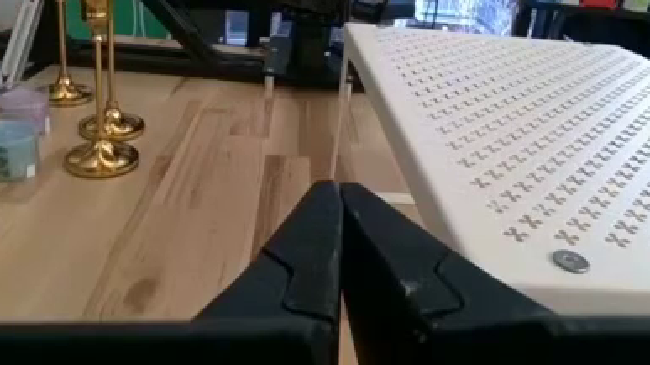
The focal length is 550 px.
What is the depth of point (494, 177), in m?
0.201
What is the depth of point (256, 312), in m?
0.058
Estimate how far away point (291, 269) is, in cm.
6.8
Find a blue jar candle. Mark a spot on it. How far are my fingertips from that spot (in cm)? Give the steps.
Where the fingertips would meet: pixel (347, 201), depth ~ 10.9 cm
Blue jar candle: pixel (5, 138), depth ~ 45.8 cm
Ahead = object depth - fingertip depth = 45.8 - 10.9 = 34.9 cm
Right of the fingertips ~ -25.5 cm
Down from the fingertips ~ 0.7 cm
Total distance = sqrt(ahead**2 + right**2 + down**2) = sqrt(34.9**2 + (-25.5)**2 + 0.7**2) = 43.2 cm
